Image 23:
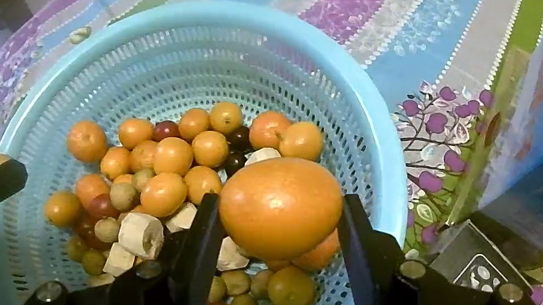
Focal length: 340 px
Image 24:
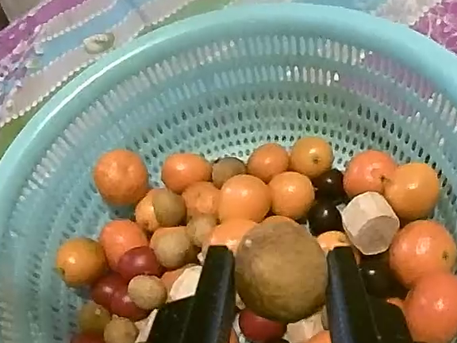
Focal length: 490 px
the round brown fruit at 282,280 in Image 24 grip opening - 0.8 inches
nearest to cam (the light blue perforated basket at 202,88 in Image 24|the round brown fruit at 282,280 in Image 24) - the round brown fruit
